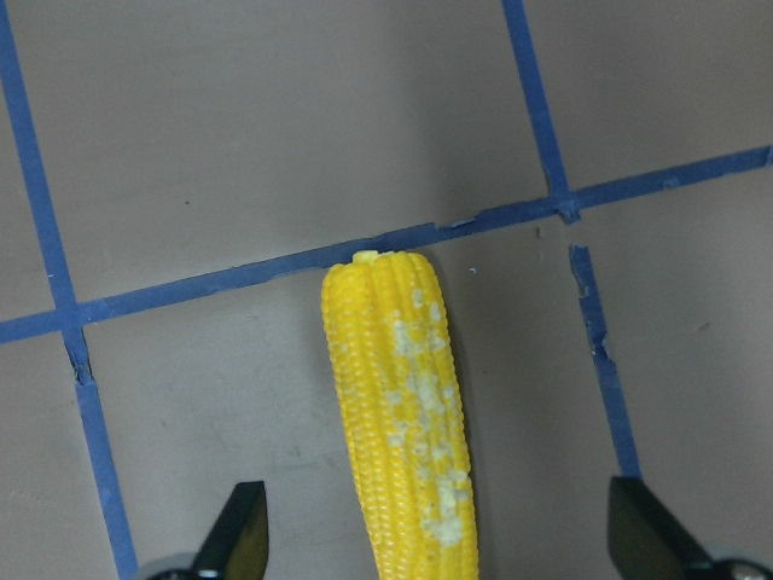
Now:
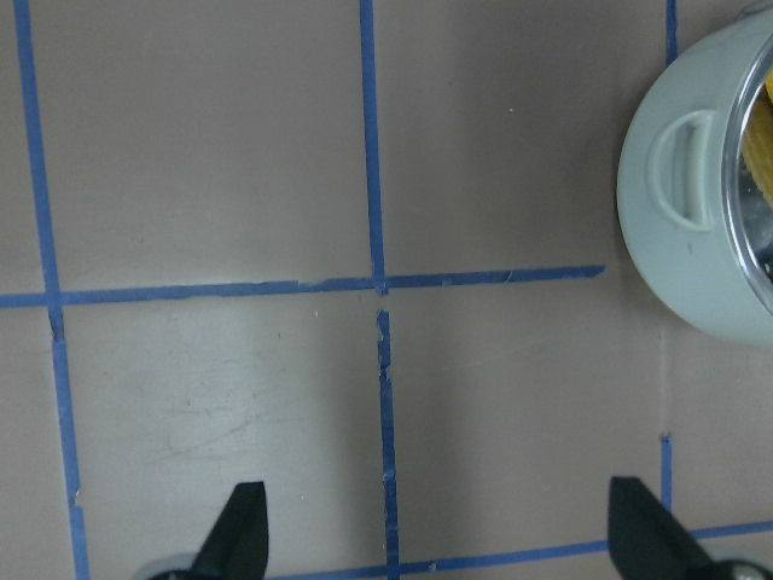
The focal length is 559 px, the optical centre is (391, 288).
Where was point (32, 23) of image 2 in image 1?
out of view
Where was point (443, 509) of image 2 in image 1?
out of view
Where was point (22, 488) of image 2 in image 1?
out of view
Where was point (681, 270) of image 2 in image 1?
out of view
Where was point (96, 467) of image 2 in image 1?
out of view
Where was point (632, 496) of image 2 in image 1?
on the gripper
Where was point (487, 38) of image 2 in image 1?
out of view
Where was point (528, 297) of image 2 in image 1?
out of view
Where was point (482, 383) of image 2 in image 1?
out of view
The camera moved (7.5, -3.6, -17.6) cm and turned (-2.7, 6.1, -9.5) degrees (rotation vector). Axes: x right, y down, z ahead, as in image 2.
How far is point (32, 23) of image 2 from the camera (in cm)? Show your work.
Match in image 1: out of view, so can't triangulate
Depth by eye: about 41.4 cm
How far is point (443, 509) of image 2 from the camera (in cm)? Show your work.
Match in image 1: out of view, so can't triangulate
Depth by eye: about 48.5 cm
